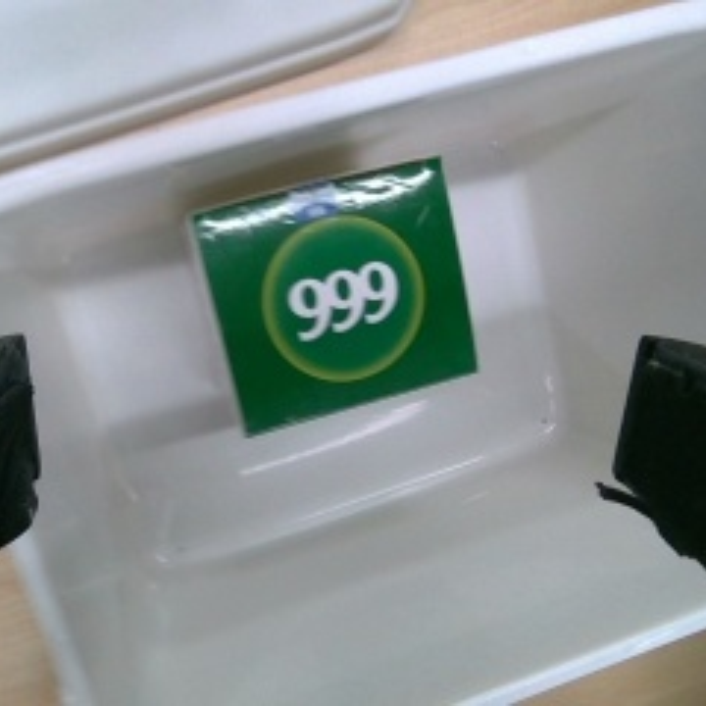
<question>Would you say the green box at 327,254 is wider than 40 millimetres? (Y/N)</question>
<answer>Y</answer>
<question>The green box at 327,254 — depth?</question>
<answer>8.2 inches</answer>
